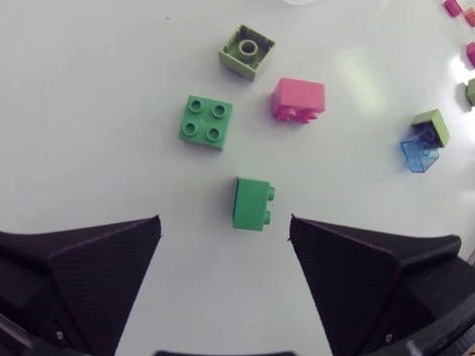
<question>Suppose a calibration error shifted a marker from the red brick at (299, 99) to the flat green brick at (206, 120). In which direction is the shift, right or left?</question>
<answer>left</answer>
<question>Wedging a spacer between the red brick at (299, 99) and the flat green brick at (206, 120), should it be placed just right or left of the flat green brick at (206, 120) in the image?</question>
<answer>right</answer>
<question>A curtain is raised over the photo from its bottom edge. Which of the lime brick at (246, 50) or the dark green brick at (254, 204) gets covered first?</question>
<answer>the dark green brick</answer>
